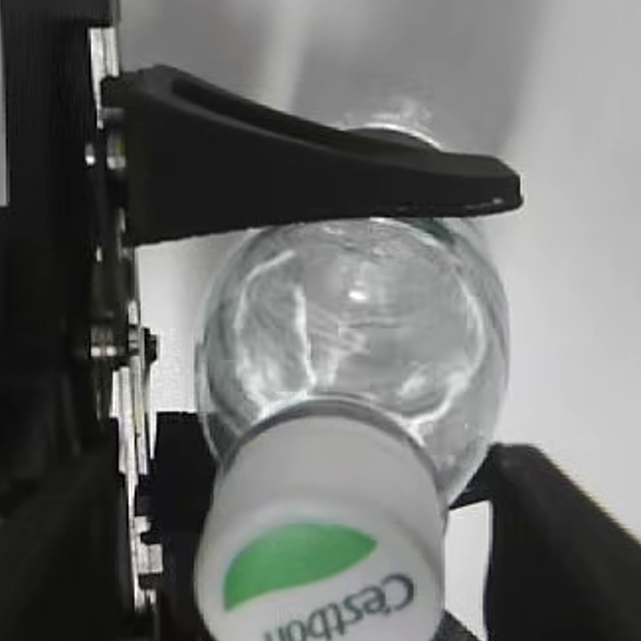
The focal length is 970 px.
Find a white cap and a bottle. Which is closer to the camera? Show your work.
White cap: at (321, 543), depth ~ 11.0 cm
Bottle: at (353, 349), depth ~ 15.6 cm
Compare the depths: 11.0 < 15.6
Closer to the camera: white cap
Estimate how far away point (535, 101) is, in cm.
26.5
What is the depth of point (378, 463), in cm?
11.6
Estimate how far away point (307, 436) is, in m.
0.120
